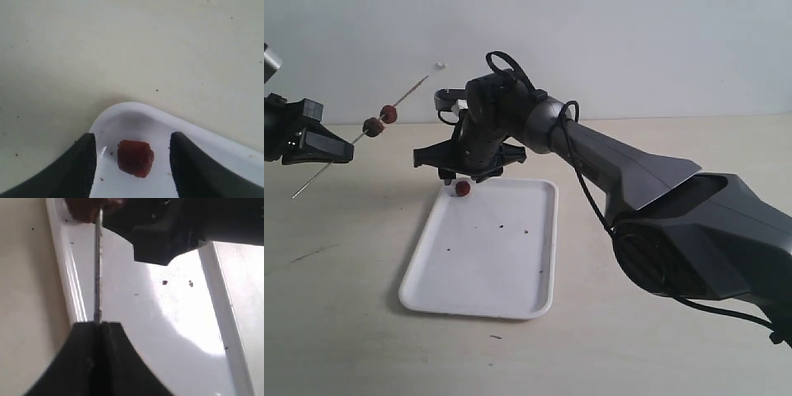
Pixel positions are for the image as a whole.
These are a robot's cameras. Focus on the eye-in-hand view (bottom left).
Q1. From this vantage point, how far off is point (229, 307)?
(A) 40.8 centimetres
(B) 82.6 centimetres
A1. (A) 40.8 centimetres

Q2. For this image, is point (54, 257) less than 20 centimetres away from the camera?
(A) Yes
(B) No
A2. (B) No

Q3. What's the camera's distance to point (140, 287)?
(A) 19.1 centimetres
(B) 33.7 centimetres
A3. (B) 33.7 centimetres

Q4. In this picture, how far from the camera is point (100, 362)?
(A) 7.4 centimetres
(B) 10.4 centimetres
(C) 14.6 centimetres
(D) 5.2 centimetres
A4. (B) 10.4 centimetres

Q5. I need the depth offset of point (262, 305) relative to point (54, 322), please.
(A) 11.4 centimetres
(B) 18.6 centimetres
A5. (B) 18.6 centimetres

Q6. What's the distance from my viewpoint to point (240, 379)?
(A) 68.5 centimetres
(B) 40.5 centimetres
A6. (B) 40.5 centimetres

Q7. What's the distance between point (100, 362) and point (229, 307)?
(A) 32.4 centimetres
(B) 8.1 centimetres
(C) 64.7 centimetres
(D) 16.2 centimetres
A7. (A) 32.4 centimetres

